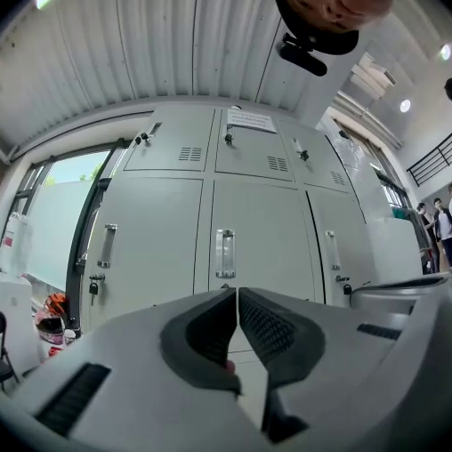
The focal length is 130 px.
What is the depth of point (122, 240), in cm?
25.3
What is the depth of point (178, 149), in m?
0.374
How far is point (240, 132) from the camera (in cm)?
45.3
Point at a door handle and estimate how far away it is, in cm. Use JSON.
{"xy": [223, 253], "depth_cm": 28.6}
